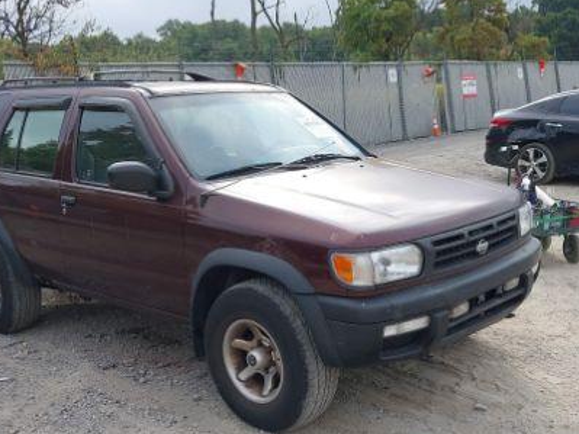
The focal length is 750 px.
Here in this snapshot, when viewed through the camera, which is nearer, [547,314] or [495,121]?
[547,314]

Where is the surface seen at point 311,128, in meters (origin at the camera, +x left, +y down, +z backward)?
(-0.15, -0.59, -5.06)

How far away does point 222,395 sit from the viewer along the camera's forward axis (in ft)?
13.3

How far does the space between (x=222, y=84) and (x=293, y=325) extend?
210 cm

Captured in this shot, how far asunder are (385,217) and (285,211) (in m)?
0.49

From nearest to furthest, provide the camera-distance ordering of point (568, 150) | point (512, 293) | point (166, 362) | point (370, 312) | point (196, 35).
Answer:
point (370, 312) < point (512, 293) < point (166, 362) < point (568, 150) < point (196, 35)

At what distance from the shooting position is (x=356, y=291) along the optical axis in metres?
3.42

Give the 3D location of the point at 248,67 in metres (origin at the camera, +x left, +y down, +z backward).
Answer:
(0.86, -3.19, -16.44)

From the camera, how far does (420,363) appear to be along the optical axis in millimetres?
4735

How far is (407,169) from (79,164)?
2.07m

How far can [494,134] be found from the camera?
11835 mm

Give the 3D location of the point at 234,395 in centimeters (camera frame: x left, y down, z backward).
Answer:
(29, 95, -398)

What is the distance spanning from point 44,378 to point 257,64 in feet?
41.4

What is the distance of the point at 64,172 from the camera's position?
4.89 metres

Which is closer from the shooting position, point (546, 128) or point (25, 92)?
point (25, 92)

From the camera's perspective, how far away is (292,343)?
3.58 m

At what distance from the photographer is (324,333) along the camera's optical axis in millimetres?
3476

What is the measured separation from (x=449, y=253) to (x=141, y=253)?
5.91 feet

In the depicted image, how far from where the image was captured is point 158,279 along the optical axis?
4.37 metres

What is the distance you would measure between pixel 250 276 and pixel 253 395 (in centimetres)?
63

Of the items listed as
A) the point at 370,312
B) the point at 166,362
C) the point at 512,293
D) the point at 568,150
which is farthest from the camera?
the point at 568,150

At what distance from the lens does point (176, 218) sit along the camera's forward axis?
4155 millimetres

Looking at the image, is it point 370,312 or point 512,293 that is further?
point 512,293
